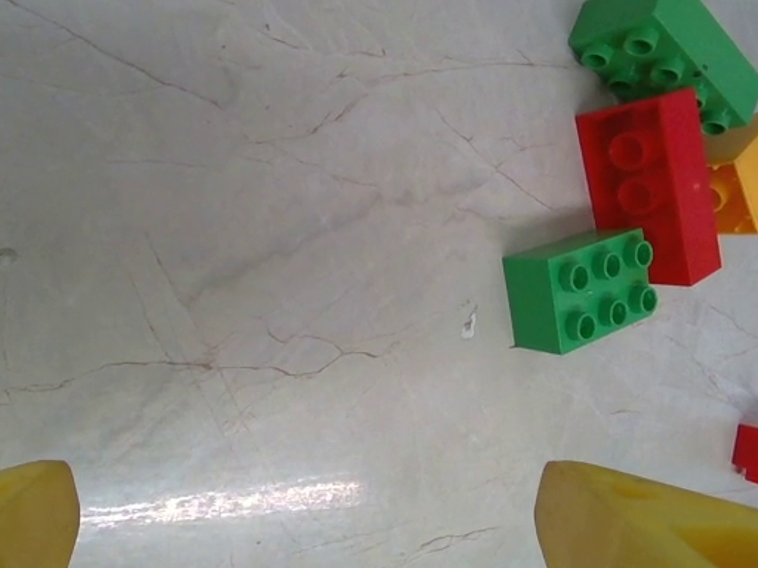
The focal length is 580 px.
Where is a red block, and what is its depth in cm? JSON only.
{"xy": [641, 147], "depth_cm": 19.3}
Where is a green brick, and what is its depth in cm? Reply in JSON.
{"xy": [579, 287], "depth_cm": 18.1}
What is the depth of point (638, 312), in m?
0.196
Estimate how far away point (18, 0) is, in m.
0.128
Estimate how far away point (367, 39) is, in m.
0.168
